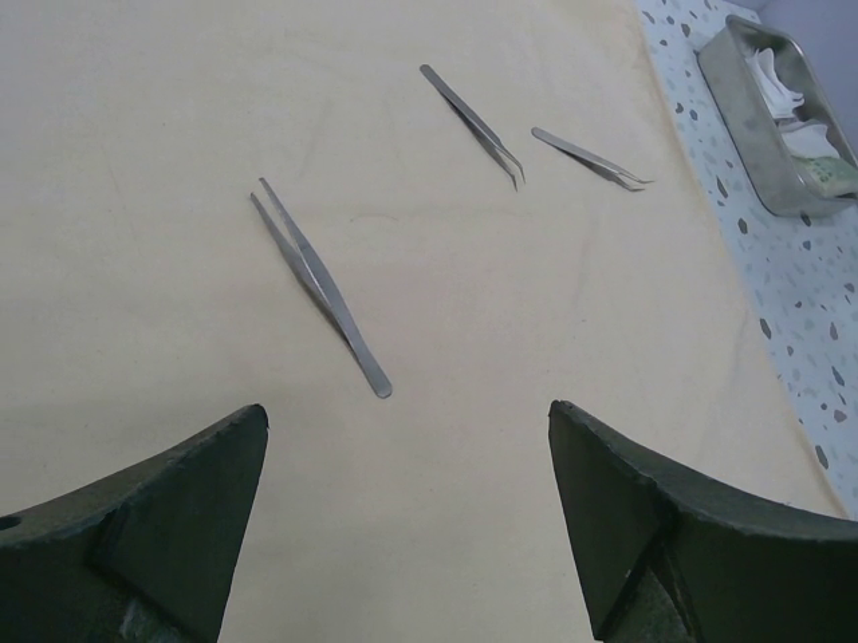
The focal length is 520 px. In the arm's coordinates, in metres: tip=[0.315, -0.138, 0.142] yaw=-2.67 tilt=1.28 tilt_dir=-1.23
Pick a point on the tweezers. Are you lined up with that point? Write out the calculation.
Tweezers: at (304, 261)
Going straight down, the gripper lands at: (311, 471)
Gap right in the image ≈ -0.015 m
Gap up in the image ≈ 0.112 m
Image right, in the arm's axes = (cos(yaw), sin(yaw)) = (cos(-2.67), sin(-2.67)) = (-0.891, -0.454)
Image up, in the arm's axes = (-sin(yaw), cos(yaw)) = (0.454, -0.891)
Move = gap right × image right + gap up × image up = -0.015 × (-0.891, -0.454) + 0.112 × (0.454, -0.891) = (0.064, -0.093) m
Goal = tip + move = (0.315, -0.138) + (0.064, -0.093) = (0.379, -0.231) m
Length of the move = √(0.064² + (-0.093)²) = 0.113 m
Lined up (within 0.02 m)? 0.113 ≥ 0.02, so no
